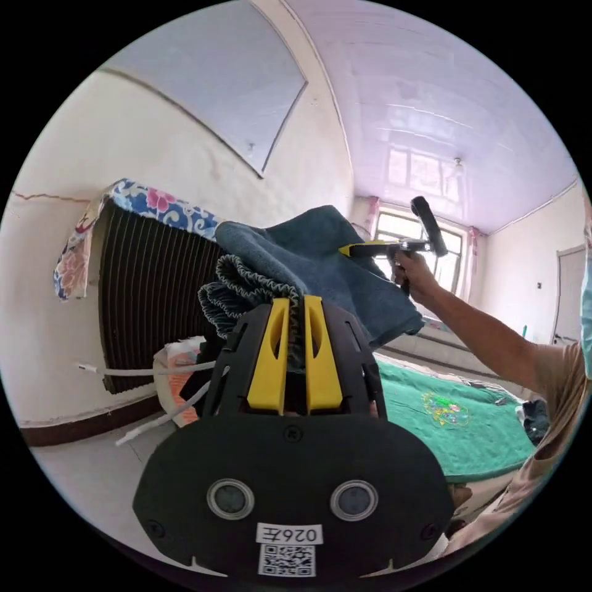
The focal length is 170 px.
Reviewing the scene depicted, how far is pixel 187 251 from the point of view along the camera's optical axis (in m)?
0.636

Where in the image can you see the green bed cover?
(456,425)

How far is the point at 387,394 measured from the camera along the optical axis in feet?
2.367

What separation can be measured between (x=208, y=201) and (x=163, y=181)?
29.0 cm

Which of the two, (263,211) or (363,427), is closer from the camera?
(363,427)

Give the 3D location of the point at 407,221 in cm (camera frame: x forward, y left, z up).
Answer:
(361.3, -274.9, 202.7)

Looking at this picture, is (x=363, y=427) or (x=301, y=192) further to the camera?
(x=301, y=192)

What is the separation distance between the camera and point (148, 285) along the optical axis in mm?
506

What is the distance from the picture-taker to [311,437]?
45 millimetres

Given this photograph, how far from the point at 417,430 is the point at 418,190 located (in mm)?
4340

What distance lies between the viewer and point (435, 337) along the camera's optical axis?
1.683 metres

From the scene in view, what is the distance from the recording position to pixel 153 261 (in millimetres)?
505

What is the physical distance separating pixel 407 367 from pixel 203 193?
1764 mm

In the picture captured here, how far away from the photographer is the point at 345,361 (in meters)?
0.077

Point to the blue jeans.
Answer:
[320,259]

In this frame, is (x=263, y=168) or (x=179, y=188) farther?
(x=263, y=168)

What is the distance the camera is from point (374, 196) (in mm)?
3691

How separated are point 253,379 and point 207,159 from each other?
3.604 feet

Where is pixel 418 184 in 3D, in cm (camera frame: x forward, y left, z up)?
(263.8, -253.5, 249.0)
